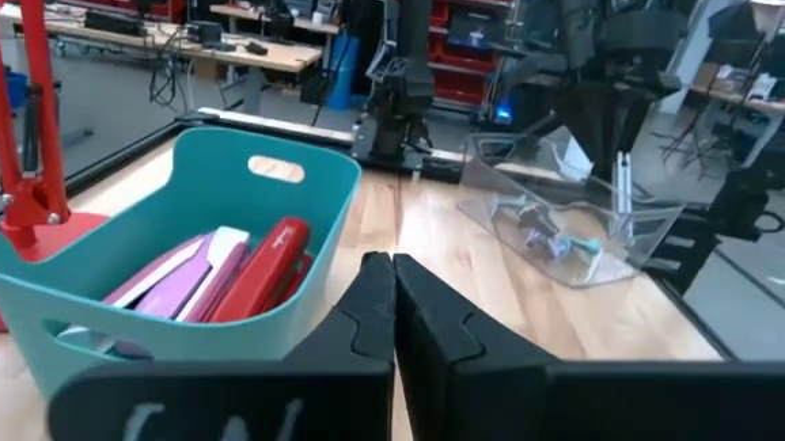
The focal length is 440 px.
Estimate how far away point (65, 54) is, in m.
4.374
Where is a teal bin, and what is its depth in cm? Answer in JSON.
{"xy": [49, 292], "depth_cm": 20.2}
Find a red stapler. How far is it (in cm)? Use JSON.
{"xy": [270, 277], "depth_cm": 34.0}
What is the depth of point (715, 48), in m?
4.209
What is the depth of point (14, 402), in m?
0.275
